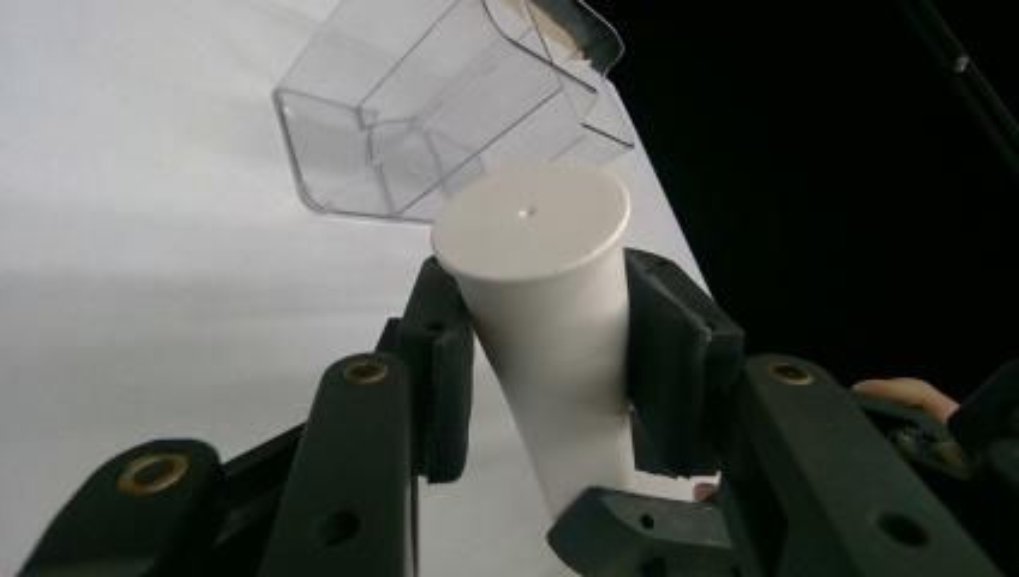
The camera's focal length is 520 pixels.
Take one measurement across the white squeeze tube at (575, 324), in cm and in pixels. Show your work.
Actual span ~ 5.8 cm
Edge pixels: (507, 170), (631, 449)
Span in pixels = sqrt((631 - 507)**2 + (449 - 170)**2) = 305 px
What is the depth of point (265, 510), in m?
0.064
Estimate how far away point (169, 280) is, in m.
0.150
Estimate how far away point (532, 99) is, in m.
0.175
